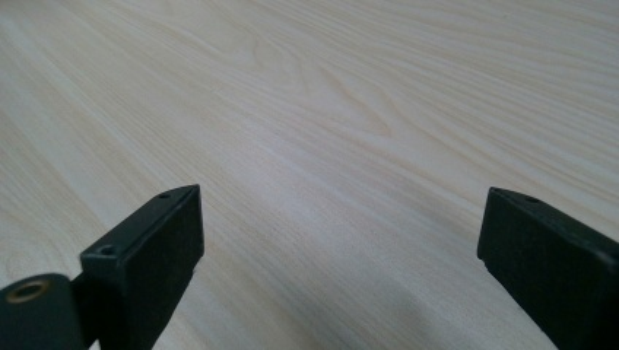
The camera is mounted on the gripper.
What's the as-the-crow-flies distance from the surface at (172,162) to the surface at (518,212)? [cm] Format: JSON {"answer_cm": 15}
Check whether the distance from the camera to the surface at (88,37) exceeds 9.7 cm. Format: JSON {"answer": true}
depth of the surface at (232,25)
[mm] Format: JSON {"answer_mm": 236}
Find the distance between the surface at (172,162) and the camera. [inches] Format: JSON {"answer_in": 7}
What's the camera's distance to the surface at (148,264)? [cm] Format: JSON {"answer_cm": 7}
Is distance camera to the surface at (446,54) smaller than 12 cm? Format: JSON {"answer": false}
